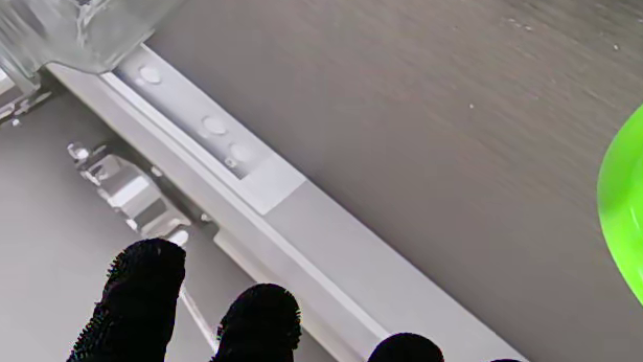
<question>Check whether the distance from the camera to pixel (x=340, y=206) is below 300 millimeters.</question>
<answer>nope</answer>
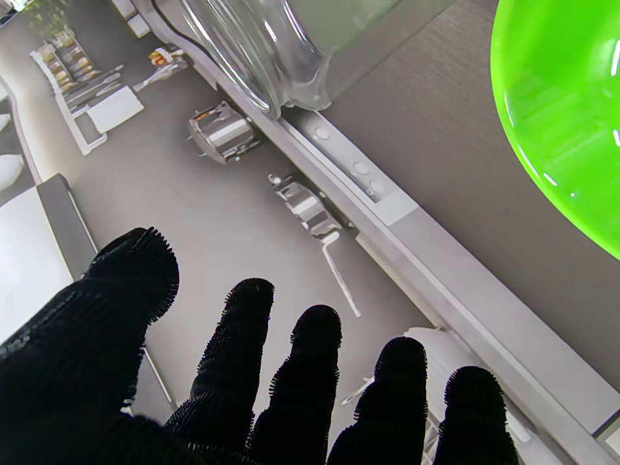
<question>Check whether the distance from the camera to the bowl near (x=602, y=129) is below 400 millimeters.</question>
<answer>yep</answer>
